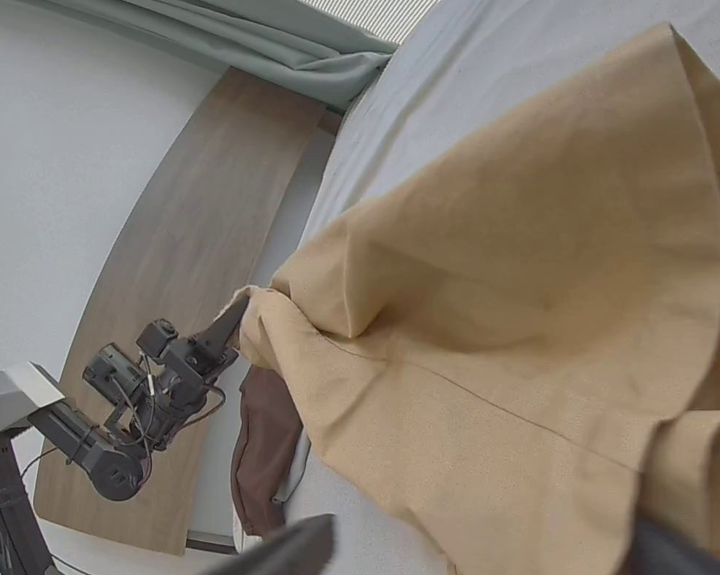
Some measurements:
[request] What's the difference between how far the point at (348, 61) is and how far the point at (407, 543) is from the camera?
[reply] 37.7 inches
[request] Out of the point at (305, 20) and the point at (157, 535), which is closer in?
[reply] The point at (157, 535)
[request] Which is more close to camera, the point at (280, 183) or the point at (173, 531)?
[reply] The point at (173, 531)
